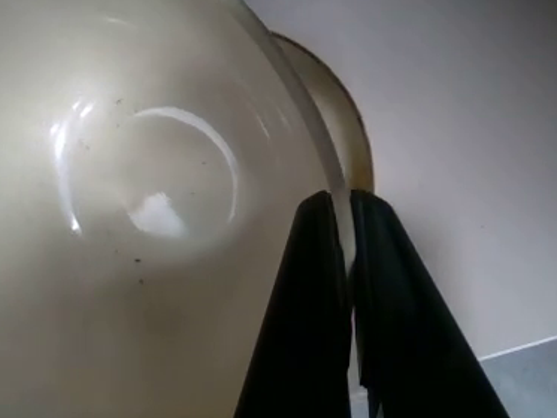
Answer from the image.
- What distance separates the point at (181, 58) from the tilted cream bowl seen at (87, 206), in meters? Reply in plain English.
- The segment joining the point at (181, 58) and the tilted cream bowl seen at (87, 206) has a length of 0.064 m.
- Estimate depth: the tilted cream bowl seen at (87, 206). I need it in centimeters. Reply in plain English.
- The tilted cream bowl seen at (87, 206) appears at a camera distance of 17.6 cm.
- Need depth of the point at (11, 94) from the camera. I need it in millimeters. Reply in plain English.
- The point at (11, 94) is at a depth of 161 mm.
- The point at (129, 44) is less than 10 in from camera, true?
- Yes.
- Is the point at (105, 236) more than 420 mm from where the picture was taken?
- No.
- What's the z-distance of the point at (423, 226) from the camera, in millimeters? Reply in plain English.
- The camera is separated from the point at (423, 226) by 163 mm.
